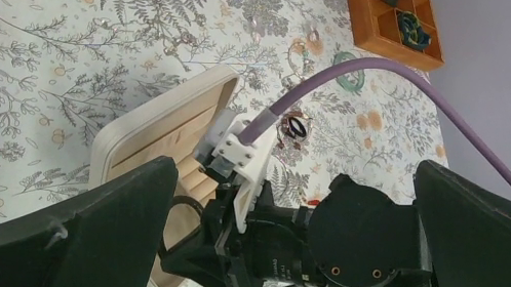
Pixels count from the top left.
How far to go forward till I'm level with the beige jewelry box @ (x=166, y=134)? Approx. 6.2 inches
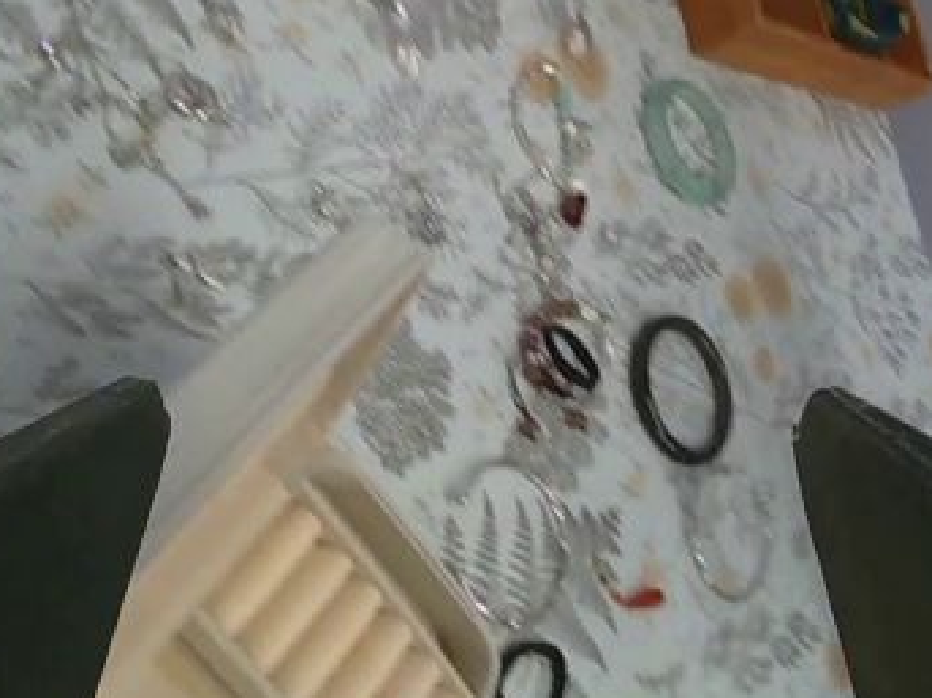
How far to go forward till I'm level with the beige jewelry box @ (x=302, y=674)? Approx. 1.1 inches
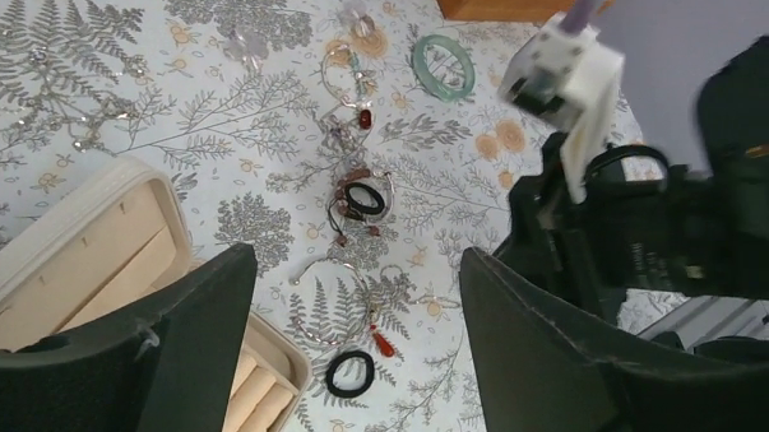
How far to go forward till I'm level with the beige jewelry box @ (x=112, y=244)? Approx. 2.2 inches
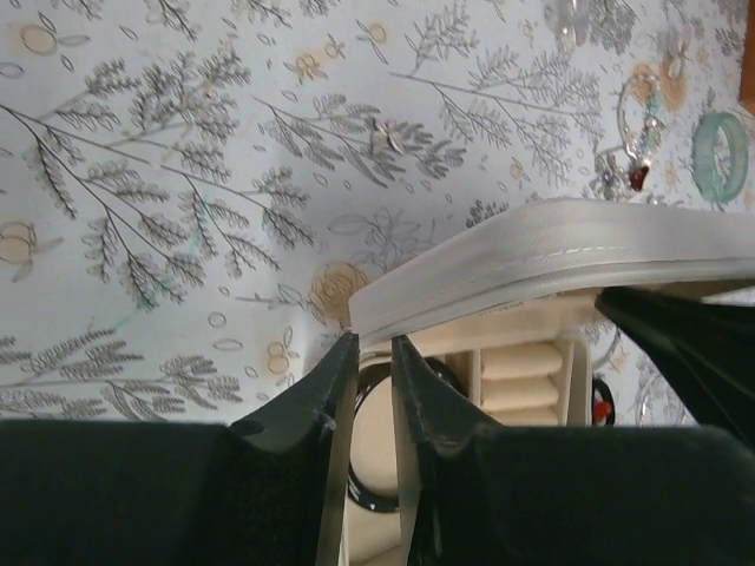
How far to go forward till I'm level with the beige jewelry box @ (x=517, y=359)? Approx. 1.5 inches
